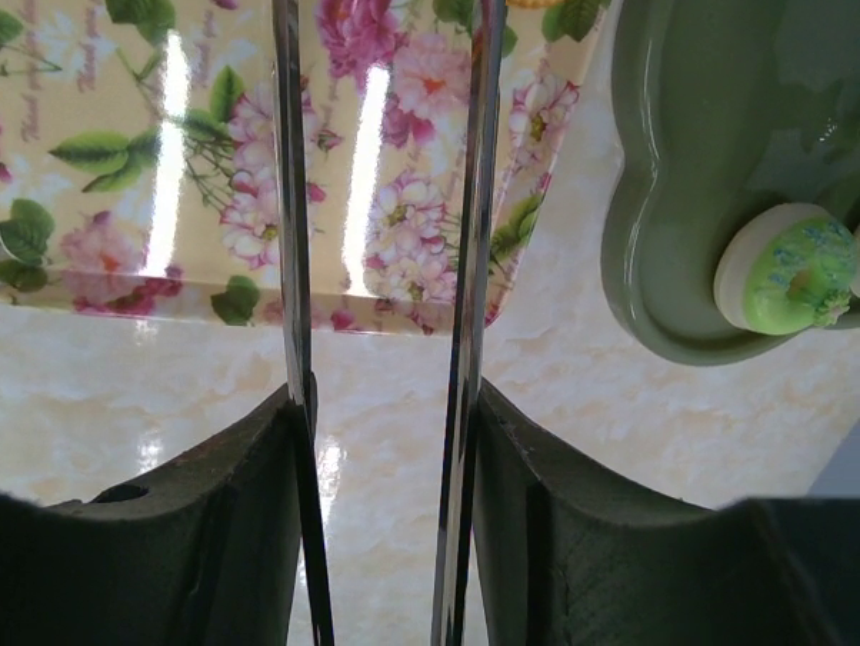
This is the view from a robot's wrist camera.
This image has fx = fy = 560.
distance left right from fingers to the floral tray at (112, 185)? Left 10.1cm.
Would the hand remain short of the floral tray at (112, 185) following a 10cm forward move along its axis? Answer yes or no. No.
